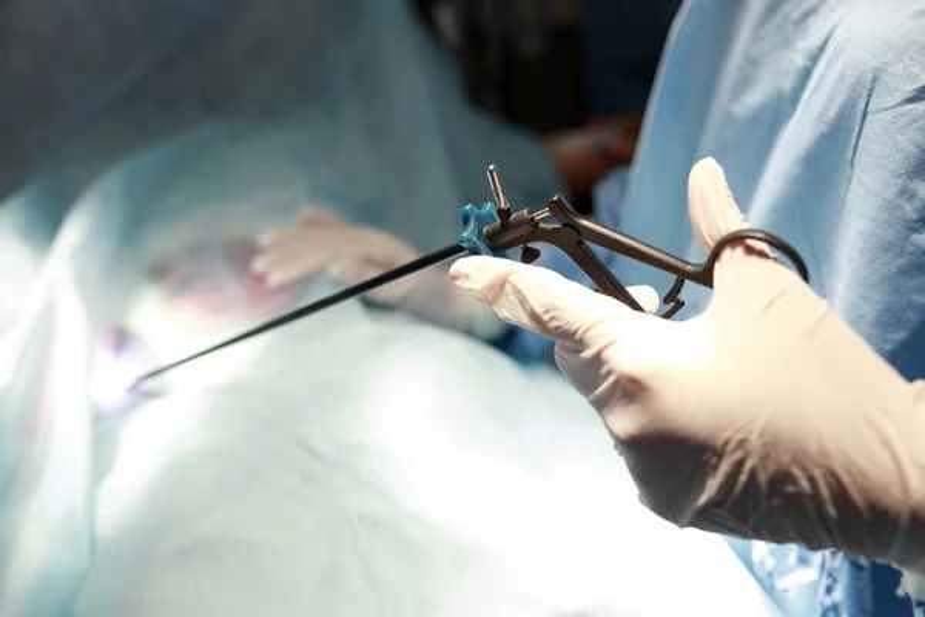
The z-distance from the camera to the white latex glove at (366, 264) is 91.4cm.
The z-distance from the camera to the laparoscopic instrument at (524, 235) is 60.2cm.
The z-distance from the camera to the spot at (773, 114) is 78.3cm.
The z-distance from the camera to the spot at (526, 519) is 74.2cm.
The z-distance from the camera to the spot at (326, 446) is 77.6cm.
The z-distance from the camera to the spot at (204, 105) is 114.6cm.
